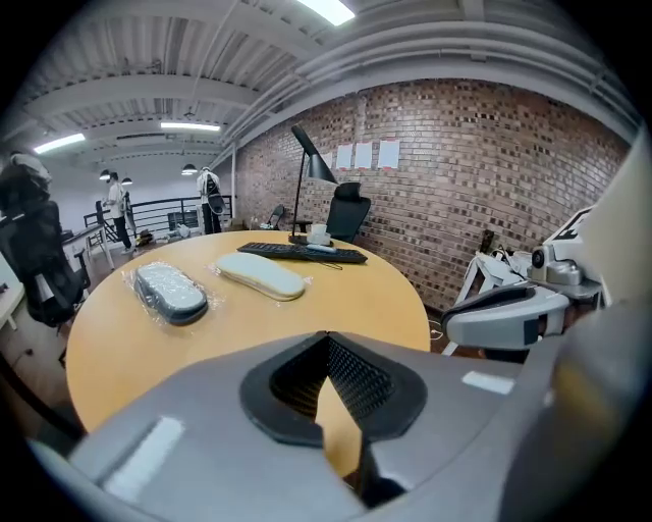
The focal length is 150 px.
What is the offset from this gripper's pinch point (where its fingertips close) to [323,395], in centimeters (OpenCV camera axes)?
(-0.9, 10.8, 3.7)

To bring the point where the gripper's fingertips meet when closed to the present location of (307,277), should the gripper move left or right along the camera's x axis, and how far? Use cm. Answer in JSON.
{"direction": "left", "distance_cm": 5.4}

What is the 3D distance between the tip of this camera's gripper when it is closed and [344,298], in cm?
23.6

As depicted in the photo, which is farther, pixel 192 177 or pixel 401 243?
pixel 192 177

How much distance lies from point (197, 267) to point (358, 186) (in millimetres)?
1314

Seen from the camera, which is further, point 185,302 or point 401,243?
point 401,243

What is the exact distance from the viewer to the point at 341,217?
4.825ft

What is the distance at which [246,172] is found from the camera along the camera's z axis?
11.481ft

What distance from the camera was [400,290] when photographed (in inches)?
15.44

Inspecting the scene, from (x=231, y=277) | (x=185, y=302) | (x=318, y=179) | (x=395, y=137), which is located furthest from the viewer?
(x=395, y=137)

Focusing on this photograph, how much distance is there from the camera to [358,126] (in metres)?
1.45

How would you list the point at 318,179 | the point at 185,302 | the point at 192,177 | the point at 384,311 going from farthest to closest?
the point at 192,177
the point at 318,179
the point at 384,311
the point at 185,302

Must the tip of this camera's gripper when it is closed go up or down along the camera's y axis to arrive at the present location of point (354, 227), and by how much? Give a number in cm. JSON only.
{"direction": "up", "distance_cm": 33.0}

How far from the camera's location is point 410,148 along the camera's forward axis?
46.74 inches

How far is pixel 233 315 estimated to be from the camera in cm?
25.0

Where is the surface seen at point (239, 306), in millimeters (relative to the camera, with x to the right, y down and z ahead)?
(-167, 95, 276)

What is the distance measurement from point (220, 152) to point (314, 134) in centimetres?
429.9

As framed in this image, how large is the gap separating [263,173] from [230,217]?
2.12m

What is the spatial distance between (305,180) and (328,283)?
222.6 centimetres

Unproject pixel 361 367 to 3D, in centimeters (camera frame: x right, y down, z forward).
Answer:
(1.8, 5.4, 6.5)

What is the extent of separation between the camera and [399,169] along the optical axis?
1.32 m

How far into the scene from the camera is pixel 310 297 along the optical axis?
0.33 m

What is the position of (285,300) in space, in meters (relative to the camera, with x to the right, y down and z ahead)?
(-0.081, 0.087, 0.311)

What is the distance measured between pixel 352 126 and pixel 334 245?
172.0 cm

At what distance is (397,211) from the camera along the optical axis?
4.726 feet

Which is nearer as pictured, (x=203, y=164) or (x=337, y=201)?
(x=337, y=201)

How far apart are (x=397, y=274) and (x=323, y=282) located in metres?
0.26
